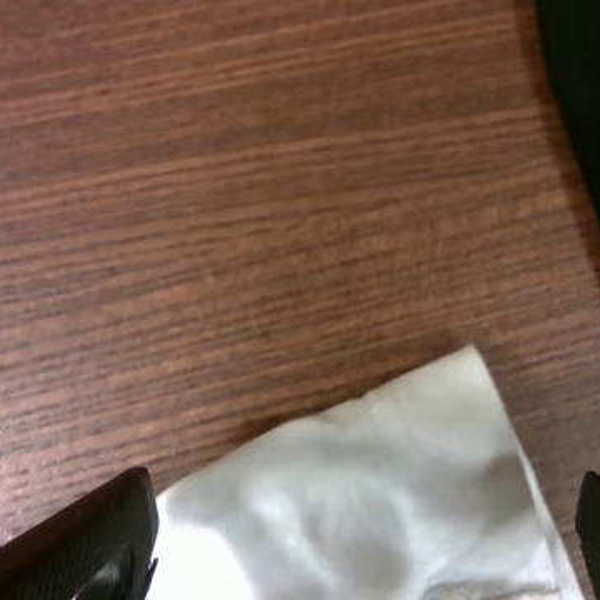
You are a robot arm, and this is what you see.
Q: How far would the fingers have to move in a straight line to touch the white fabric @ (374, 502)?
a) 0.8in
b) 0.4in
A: a
